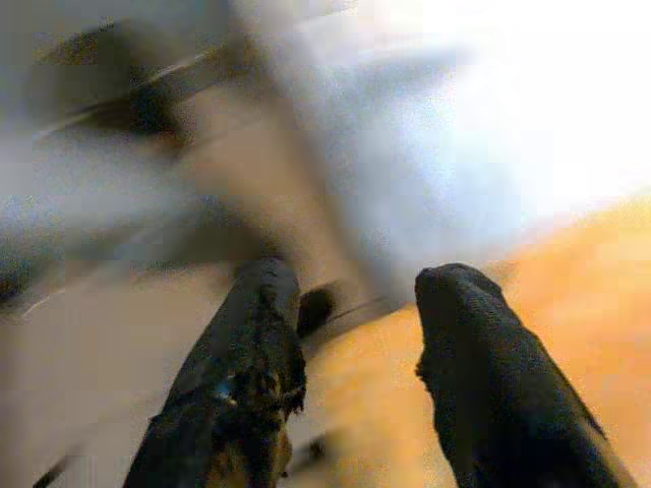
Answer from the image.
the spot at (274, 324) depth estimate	73 mm.
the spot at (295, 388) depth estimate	73 mm.
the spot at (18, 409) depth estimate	907 mm.
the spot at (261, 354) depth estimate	66 mm.
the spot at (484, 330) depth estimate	68 mm.
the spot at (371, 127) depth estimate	244 mm.
